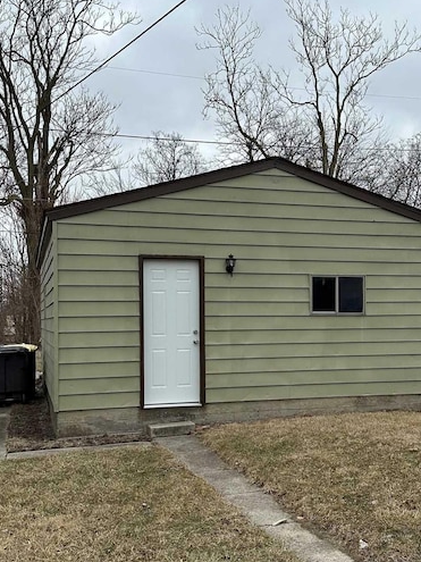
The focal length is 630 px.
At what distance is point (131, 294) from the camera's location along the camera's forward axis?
790 centimetres

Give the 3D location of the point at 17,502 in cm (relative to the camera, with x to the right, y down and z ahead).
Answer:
(-150, 173, 490)

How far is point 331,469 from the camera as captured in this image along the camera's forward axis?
555cm

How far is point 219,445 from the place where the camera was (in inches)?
269

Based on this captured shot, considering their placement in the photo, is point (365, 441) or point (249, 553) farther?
point (365, 441)

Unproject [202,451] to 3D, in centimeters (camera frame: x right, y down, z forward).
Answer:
(-8, 186, 680)

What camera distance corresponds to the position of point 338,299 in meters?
8.73

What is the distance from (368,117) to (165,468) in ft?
70.4

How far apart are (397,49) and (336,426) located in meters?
19.3

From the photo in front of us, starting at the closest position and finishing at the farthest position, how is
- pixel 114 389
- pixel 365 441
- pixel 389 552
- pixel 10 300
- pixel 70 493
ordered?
pixel 389 552 → pixel 70 493 → pixel 365 441 → pixel 114 389 → pixel 10 300

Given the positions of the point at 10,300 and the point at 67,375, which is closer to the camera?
the point at 67,375

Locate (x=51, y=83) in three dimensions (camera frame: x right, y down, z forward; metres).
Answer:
(-5.58, -6.93, 22.72)

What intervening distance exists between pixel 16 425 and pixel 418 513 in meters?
6.21

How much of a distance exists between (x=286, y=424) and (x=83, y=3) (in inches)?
759

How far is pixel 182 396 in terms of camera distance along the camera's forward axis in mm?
8082

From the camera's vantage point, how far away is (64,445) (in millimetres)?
7242

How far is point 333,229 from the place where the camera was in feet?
28.6

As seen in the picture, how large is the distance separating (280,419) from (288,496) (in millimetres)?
3265

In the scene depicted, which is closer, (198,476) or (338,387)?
(198,476)

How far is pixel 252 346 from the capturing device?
838cm

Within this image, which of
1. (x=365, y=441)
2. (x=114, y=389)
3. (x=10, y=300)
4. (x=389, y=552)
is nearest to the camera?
(x=389, y=552)

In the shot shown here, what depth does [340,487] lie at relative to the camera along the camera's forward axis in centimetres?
499

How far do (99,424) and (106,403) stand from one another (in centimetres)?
26
